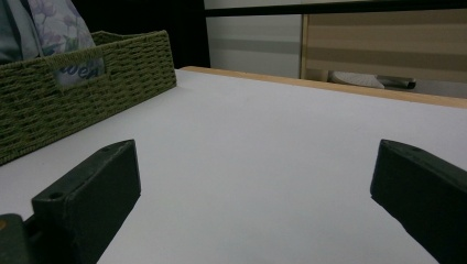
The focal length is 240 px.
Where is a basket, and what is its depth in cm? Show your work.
Location: (47, 110)
Endpoints: (63, 54), (94, 122)
Size in pixels = sqrt((94 - 63)^2 + (122 - 54)^2) = 75 px
Real size: about 11.3 cm
Distance = focal length * real size / size in pixels = 240 * 11.3 / 75 = 36.2 cm
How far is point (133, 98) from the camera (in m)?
0.46
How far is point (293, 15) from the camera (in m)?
1.46
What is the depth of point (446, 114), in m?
0.33
